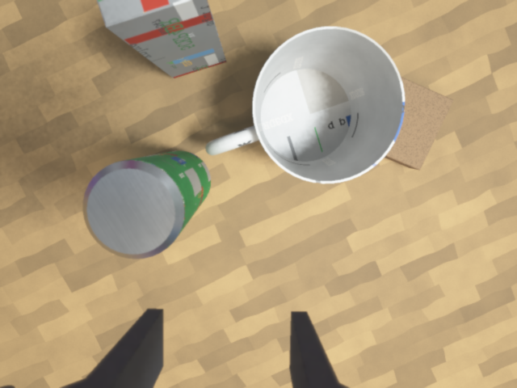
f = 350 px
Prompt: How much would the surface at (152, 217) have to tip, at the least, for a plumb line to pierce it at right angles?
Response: Approximately 0 deg

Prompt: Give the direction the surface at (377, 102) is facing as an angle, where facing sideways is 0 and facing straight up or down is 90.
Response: Approximately 3 deg

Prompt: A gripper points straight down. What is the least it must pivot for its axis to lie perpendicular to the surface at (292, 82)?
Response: Approximately 0 deg

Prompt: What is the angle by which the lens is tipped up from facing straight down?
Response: Approximately 9 deg

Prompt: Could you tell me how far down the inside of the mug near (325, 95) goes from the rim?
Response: Approximately 90 millimeters

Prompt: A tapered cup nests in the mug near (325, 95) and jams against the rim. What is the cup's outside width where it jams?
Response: Approximately 89 millimeters

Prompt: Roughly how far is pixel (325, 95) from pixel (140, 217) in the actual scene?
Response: Approximately 191 millimeters

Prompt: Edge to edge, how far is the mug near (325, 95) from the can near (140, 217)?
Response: Approximately 14 millimeters

